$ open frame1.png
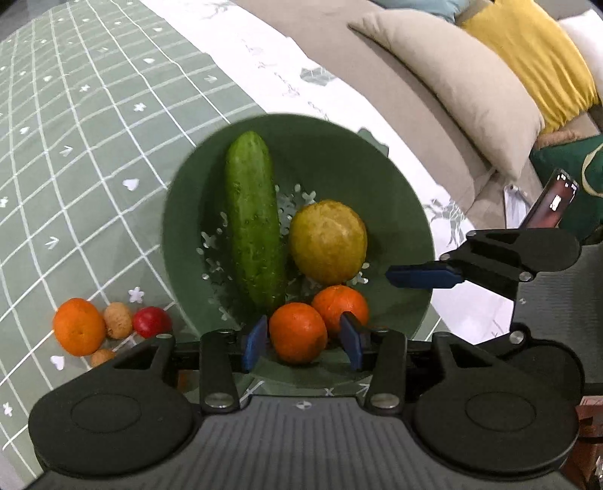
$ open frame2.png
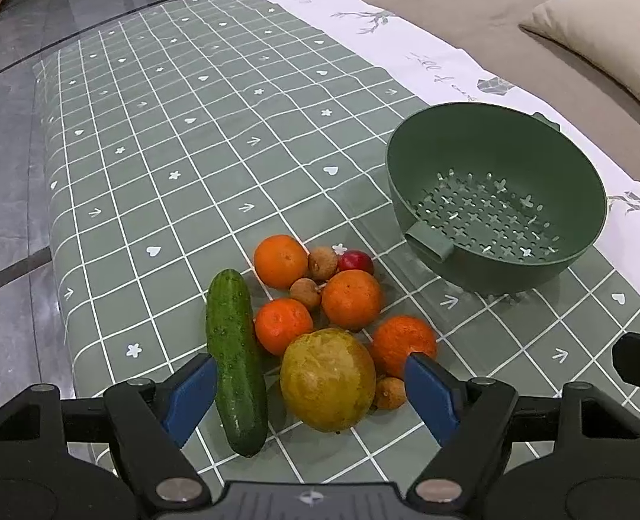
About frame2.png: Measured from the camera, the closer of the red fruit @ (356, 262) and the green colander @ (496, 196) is the red fruit.
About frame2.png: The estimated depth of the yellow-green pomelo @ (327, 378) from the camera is 26.2 centimetres.
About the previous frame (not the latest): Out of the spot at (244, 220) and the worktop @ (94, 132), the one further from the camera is the worktop @ (94, 132).
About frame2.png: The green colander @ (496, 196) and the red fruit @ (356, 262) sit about 17.9 centimetres from each other.
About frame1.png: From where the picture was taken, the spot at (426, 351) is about 8.9 centimetres away.
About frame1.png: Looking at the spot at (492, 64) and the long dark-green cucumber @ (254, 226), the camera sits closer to the long dark-green cucumber @ (254, 226).
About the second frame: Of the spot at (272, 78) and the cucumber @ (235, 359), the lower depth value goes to the cucumber @ (235, 359).
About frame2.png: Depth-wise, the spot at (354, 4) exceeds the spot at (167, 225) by 32.7 centimetres.
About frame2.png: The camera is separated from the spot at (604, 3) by 56.0 centimetres.
